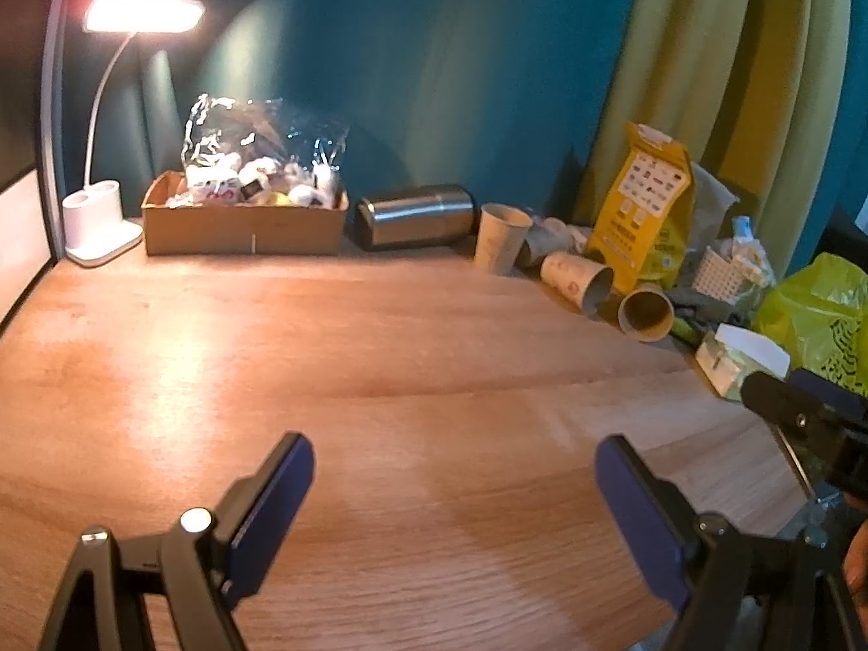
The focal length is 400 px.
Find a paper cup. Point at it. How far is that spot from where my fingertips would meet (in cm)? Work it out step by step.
Where the fingertips would meet: pixel (450, 439), depth ≈ 13.1 cm
Paper cup: pixel (502, 224), depth ≈ 50.1 cm
Forward = object depth - fingertip depth = 50.1 - 13.1 = 37.0 cm
Right of the fingertips ≈ 6.6 cm
Down from the fingertips ≈ -17.6 cm
Straight-line distance = √(forward² + right² + down²) = √(37.0² + 6.6² + (-17.6)²) = 41.5 cm
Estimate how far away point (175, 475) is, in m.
0.206
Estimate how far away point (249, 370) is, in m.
0.299
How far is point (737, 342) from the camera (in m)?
0.431
